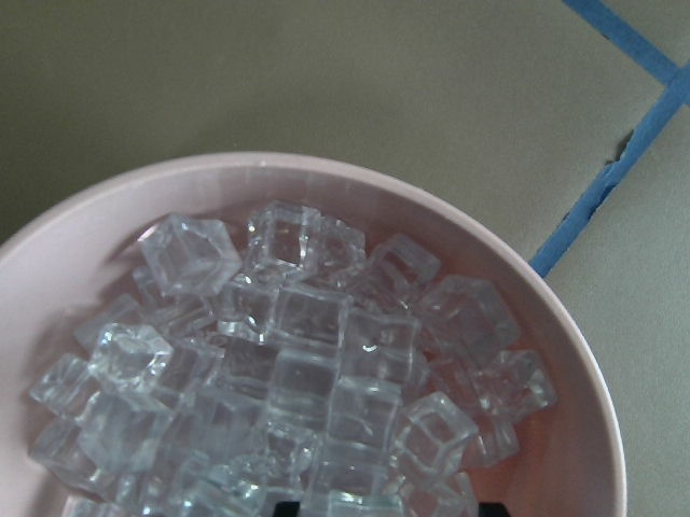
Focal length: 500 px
Give me the range from the camera to point (309, 99).
about 22.2 cm
depth of point (171, 235)
about 16.7 cm
What's the range from the camera to point (300, 486)?
about 17.5 cm
What is the true 3D distance from point (391, 397) to point (300, 486)?
about 4.6 cm
What's the spatial distance between point (222, 213) and point (171, 235)?
about 2.0 cm
Need depth of point (222, 213) from the camera.
about 17.8 cm
